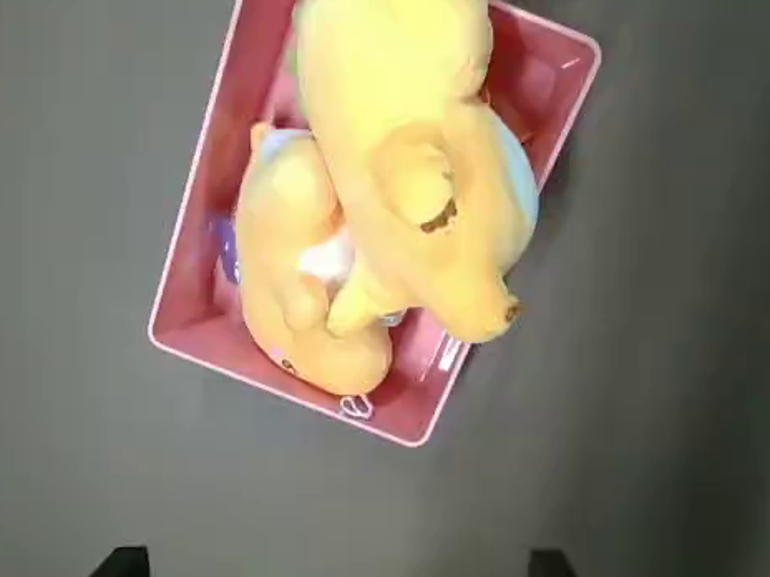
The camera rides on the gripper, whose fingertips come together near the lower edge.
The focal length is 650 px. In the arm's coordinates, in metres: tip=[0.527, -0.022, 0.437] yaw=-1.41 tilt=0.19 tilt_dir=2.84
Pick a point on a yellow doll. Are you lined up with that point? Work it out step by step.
Yellow doll: at (296, 249)
Going straight down, the gripper lands at: (408, 301)
Error right in the image ≈ -0.079 m
Error up in the image ≈ 0.032 m
Image right, in the arm's axes = (cos(yaw), sin(yaw)) = (cos(-1.41), sin(-1.41)) = (0.160, -0.987)
Image up, in the arm's axes = (-sin(yaw), cos(yaw)) = (0.987, 0.160)
Move = error right × image right + error up × image up = -0.079 × (0.160, -0.987) + 0.032 × (0.987, 0.160) = (0.019, 0.083) m
New position = tip + move = (0.527, -0.022) + (0.019, 0.083) = (0.546, 0.061) m
Distance to move = √(0.019² + 0.083²) = 0.085 m
Lined up (within 0.02 m)? 0.085 ≥ 0.02, so no
